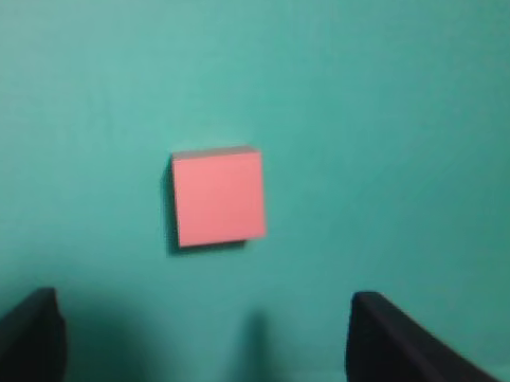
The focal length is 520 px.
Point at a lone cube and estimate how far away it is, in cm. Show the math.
Position in the image: (219, 197)
Edge pixels: (171, 200), (263, 196)
Span in pixels = √((263 - 171)² + (200 - 196)²) = 92 px
Physical span ≈ 3.3 cm
Distance = focal length × physical span / span in pixels = 520 × 3.3 / 92 = 18.7 cm
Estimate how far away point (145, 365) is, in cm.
21.7
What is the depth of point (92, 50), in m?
0.201
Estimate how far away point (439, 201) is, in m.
0.219
